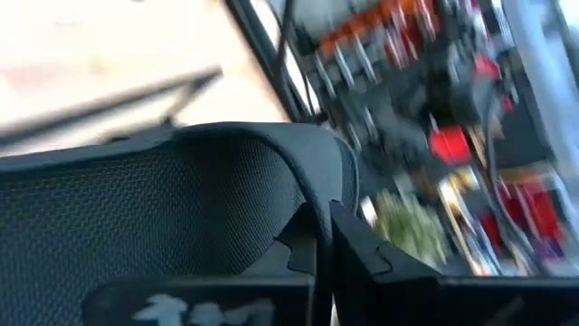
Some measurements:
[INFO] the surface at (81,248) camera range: 10.7cm.
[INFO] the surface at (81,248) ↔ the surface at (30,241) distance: 1.5cm.
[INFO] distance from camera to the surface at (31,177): 10.2cm.
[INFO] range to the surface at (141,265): 11.5cm.
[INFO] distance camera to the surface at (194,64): 52.0cm.
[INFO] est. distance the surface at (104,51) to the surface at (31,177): 37.7cm.
